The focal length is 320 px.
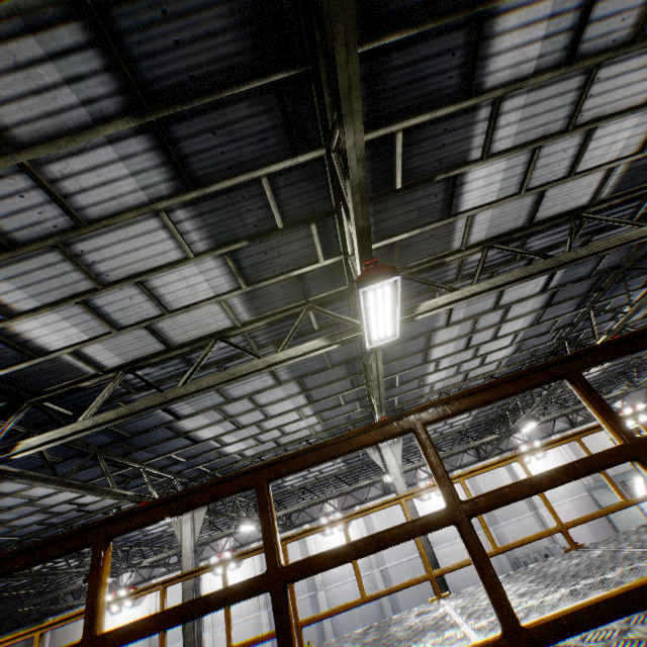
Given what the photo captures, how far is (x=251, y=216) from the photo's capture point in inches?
187

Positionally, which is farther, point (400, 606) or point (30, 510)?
point (400, 606)

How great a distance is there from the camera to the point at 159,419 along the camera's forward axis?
27.8 feet

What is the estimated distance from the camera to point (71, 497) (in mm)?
10875

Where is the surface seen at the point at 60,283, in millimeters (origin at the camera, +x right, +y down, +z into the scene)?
(-3829, -581, 4703)

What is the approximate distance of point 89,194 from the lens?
3.91 metres

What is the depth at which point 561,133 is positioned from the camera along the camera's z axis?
5051 mm

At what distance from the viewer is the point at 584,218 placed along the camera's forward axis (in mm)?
6547

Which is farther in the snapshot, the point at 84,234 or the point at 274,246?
the point at 274,246

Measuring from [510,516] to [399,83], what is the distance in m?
27.3

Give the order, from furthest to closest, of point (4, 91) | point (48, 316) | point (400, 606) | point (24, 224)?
point (400, 606) > point (48, 316) > point (24, 224) > point (4, 91)

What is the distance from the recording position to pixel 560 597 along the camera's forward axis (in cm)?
275

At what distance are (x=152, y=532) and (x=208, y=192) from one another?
20.3 metres

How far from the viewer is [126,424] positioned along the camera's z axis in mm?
8227

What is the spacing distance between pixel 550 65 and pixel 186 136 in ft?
15.6

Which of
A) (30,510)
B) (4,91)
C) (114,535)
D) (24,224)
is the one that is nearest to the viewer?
(114,535)

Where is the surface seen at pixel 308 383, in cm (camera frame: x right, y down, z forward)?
(-42, 173, 931)

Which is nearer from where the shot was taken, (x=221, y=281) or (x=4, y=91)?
(x=4, y=91)

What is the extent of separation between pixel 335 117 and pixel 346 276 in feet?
10.7

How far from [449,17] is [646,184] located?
6.18 metres

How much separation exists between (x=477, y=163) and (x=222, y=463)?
40.9 feet

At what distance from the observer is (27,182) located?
3.64 m

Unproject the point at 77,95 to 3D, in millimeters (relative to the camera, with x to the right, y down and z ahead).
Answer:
(-2431, -2252, 3195)
